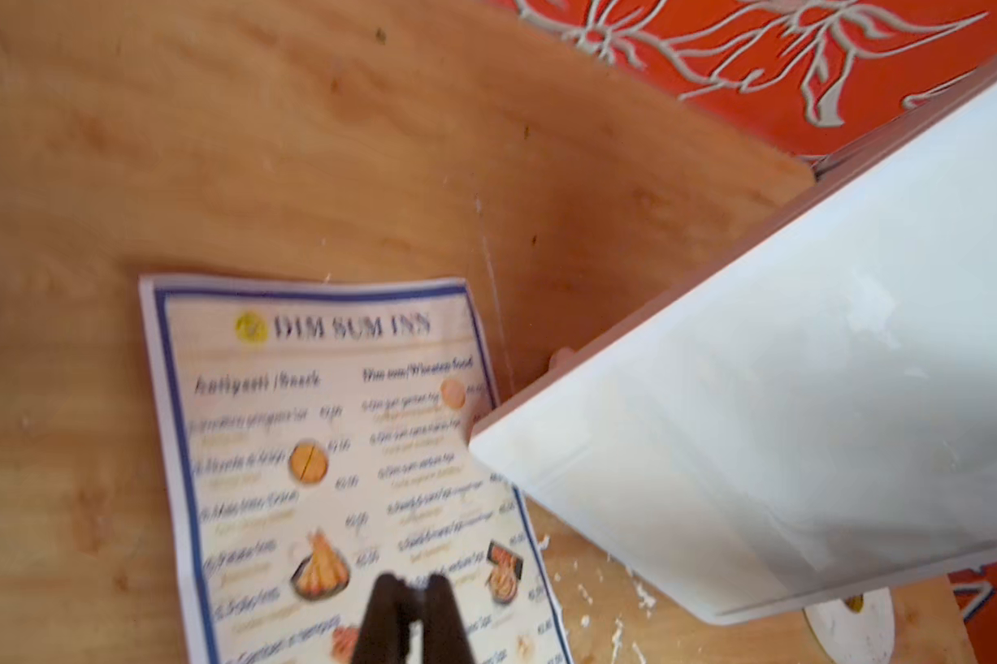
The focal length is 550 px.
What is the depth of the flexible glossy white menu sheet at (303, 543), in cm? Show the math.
True size ≈ 19.9 cm
Opposite edges: (177, 560), (526, 515)
Apparent size = sqrt((526 - 177)^2 + (560 - 515)^2) = 352 px
Depth = focal length * true size / apparent size = 550 * 19.9 / 352 = 31.1 cm
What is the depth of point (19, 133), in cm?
27.7
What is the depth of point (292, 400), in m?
0.30
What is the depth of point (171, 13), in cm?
34.6
